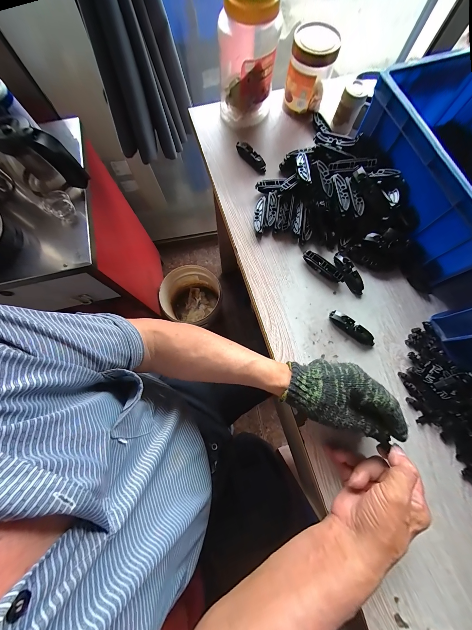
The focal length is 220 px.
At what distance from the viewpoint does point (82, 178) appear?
44.0 cm

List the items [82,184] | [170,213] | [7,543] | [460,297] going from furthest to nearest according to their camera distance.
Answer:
[170,213]
[82,184]
[460,297]
[7,543]

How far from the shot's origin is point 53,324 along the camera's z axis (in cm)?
22.8

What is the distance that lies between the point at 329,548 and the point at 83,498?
0.821 ft

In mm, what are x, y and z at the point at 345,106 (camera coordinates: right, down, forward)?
(213, -408, 423)

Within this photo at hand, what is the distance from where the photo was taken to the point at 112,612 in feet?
0.52

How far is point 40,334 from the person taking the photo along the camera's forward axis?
21.2cm

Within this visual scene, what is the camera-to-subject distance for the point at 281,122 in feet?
1.59

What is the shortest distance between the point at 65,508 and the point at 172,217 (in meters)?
1.36

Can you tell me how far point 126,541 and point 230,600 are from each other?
14.4cm

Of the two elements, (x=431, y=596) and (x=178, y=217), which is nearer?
(x=431, y=596)

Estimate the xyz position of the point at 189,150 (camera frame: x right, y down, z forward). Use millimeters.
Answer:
(-187, -662, 873)

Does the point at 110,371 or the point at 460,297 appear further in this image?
the point at 460,297

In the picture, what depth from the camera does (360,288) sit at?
0.37 metres

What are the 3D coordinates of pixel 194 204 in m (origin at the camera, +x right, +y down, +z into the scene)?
(-0.233, -0.624, 1.227)

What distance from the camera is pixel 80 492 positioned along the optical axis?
156 millimetres

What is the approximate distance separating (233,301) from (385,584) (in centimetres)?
94.3

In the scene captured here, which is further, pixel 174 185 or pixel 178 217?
pixel 178 217

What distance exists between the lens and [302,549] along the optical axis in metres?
0.24

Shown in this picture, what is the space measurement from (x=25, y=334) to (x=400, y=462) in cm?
41.0

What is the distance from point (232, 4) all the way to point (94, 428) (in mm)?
637

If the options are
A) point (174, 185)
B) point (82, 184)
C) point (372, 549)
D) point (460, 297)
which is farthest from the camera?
point (174, 185)

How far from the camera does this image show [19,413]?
168mm
